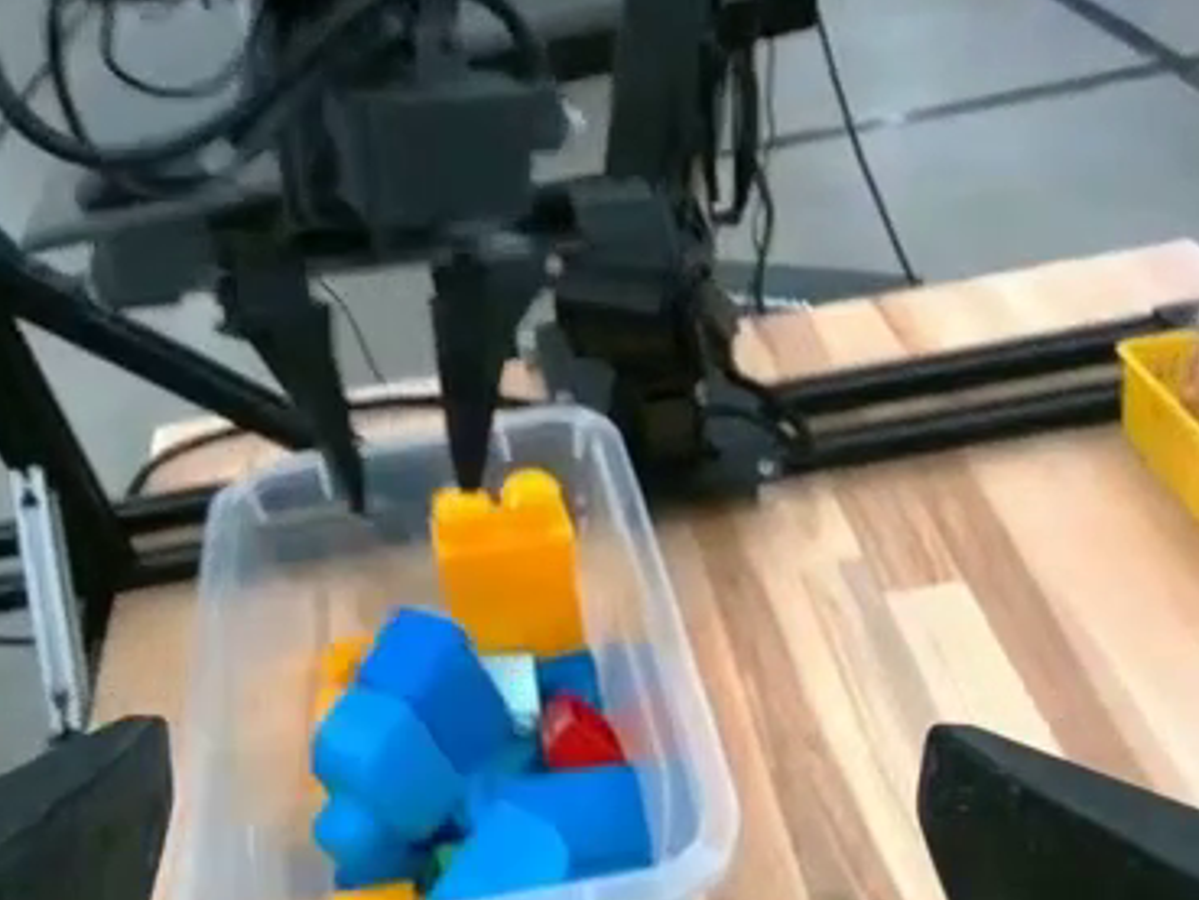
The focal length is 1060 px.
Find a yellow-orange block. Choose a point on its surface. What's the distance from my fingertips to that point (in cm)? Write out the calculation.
Where the fingertips would meet: pixel (554, 765), depth ≈ 10.9 cm
Yellow-orange block: pixel (511, 563), depth ≈ 49.2 cm
Ahead = object depth - fingertip depth = 49.2 - 10.9 = 38.3 cm
Right of the fingertips ≈ 1.7 cm
Down from the fingertips ≈ -2.9 cm
Distance = √(ahead² + right² + down²) = √(38.3² + 1.7² + (-2.9)²) = 38.4 cm
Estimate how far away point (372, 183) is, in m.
0.283
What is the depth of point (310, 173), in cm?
30.9
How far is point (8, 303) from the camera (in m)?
0.543
